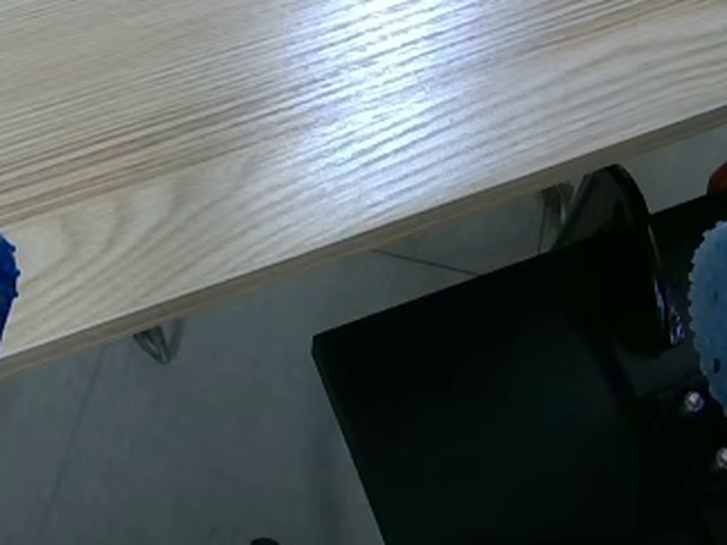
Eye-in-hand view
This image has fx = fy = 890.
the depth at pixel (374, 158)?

25.6 centimetres

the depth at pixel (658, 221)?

48.7 centimetres

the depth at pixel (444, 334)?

47.6 centimetres

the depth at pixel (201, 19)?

26.8 centimetres

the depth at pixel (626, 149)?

27.3 centimetres

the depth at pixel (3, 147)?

24.7 centimetres

